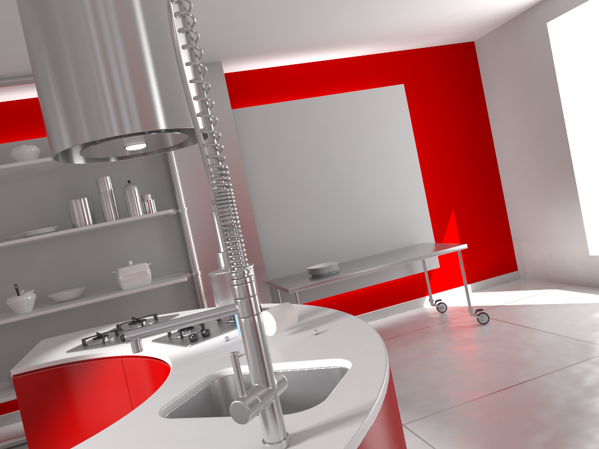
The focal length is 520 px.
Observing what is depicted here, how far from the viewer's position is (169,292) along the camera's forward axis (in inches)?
170

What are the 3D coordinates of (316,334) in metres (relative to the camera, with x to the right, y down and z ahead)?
(0.05, 0.34, 1.59)

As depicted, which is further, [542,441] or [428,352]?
[428,352]

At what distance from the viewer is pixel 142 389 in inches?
75.2

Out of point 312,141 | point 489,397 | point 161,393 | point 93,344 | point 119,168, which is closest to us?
point 161,393

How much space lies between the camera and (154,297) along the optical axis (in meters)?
4.28

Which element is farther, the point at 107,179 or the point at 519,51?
the point at 519,51

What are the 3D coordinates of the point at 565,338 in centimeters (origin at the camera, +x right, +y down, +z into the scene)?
(183, 79, 357)

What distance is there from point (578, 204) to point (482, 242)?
3.55ft

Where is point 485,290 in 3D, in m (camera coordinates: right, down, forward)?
(1.93, 0.69, 5.40)

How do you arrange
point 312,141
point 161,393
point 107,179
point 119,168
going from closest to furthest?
point 161,393 < point 107,179 < point 119,168 < point 312,141

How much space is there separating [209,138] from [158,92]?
1137mm

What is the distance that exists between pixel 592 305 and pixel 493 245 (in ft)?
4.81

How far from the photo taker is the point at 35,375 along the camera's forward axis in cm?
202

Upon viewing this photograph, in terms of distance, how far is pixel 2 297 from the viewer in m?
3.97

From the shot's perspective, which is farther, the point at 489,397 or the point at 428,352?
the point at 428,352

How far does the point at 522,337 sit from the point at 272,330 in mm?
2815

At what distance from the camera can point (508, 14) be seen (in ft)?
15.7

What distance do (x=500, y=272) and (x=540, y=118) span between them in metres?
1.66

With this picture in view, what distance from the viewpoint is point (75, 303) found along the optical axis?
359 cm

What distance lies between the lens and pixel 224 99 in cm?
441

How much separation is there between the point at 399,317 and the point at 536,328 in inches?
55.2

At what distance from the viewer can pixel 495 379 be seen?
10.3 feet
